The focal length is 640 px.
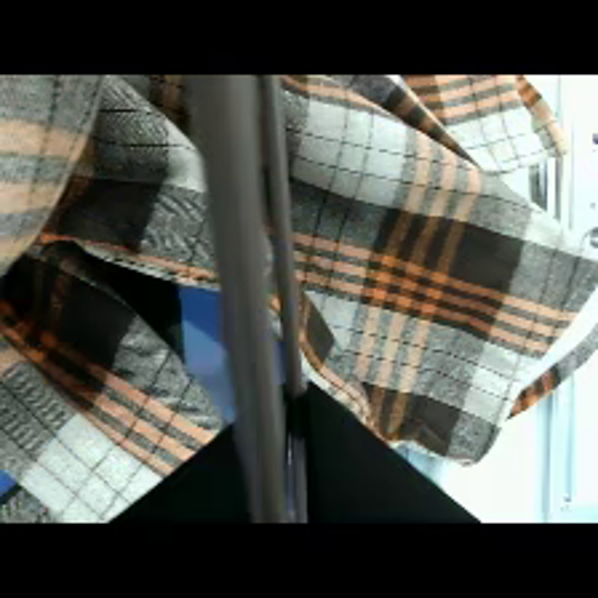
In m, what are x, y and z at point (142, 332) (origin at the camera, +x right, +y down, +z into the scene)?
(-0.057, 0.010, 0.270)

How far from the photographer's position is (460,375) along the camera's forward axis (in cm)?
35.7

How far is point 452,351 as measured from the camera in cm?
35.6

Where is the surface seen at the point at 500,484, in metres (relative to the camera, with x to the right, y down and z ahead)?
(0.134, 0.107, 0.389)

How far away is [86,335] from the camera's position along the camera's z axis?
27.2 centimetres

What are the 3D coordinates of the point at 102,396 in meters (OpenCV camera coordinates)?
(-0.073, 0.036, 0.266)

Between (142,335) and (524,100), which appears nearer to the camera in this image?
(142,335)

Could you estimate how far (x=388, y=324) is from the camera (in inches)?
13.93

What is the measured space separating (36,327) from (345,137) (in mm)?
166

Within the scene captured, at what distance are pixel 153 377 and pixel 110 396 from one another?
19mm

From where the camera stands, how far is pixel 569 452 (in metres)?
0.408

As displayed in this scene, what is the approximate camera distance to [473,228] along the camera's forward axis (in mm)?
330

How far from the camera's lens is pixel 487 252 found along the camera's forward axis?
335 mm

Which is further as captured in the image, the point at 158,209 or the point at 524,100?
the point at 524,100

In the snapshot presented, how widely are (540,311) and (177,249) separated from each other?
0.201 meters

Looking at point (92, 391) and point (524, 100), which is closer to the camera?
point (92, 391)

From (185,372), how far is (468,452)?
18.0 cm

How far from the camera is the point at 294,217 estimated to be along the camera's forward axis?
1.075ft

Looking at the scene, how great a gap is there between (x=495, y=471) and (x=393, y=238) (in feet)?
0.529

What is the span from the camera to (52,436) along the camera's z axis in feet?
0.810

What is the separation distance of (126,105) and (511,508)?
0.318 metres
